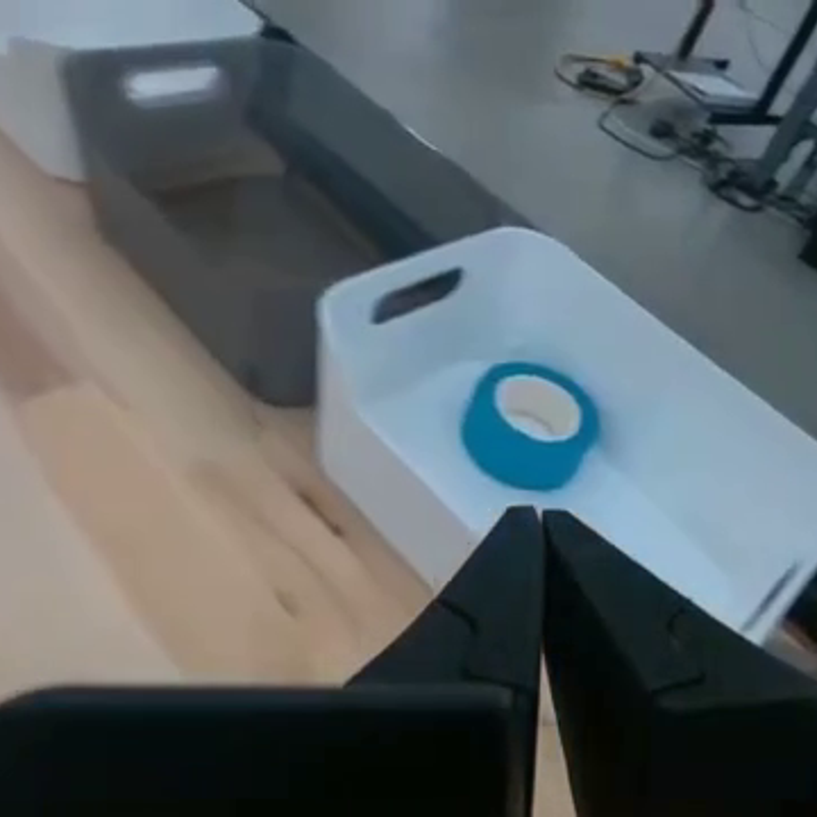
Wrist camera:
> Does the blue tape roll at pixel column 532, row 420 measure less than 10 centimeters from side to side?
yes
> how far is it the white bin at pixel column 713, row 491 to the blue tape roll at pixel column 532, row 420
about 8.9 centimeters
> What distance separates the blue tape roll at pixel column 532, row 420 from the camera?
about 35.3 centimeters
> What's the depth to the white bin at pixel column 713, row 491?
about 33.9 centimeters
